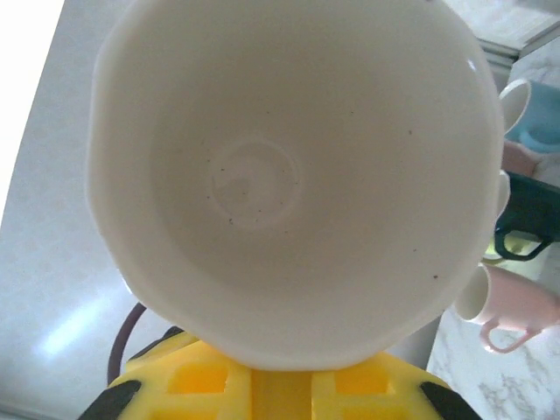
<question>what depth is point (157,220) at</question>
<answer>around 77 millimeters</answer>
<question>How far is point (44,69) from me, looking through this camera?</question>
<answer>around 702 millimeters</answer>
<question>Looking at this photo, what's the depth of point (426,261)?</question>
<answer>around 76 millimeters</answer>
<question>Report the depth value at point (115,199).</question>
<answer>around 64 millimeters</answer>
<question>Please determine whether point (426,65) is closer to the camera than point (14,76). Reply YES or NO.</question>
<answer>YES</answer>
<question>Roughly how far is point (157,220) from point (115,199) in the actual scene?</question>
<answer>around 14 millimeters</answer>
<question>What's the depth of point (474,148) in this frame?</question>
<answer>around 74 millimeters</answer>
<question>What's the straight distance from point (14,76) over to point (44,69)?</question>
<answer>around 62 millimeters</answer>
